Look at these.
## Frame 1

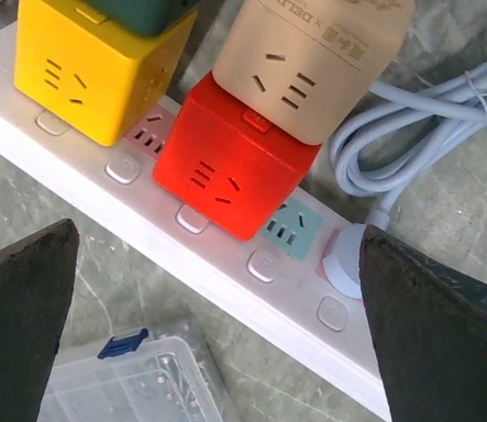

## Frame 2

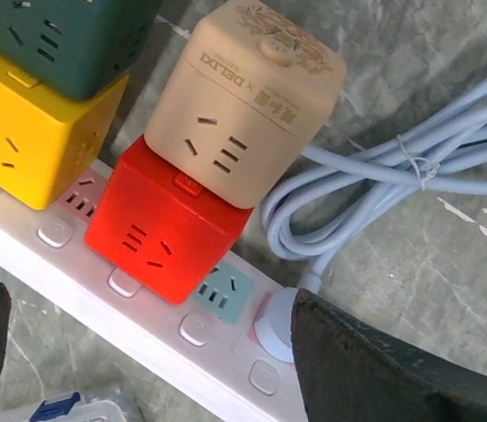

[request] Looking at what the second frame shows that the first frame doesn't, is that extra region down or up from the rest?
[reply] up
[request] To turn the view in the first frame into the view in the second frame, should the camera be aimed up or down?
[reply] up
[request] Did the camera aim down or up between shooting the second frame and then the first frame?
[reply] down
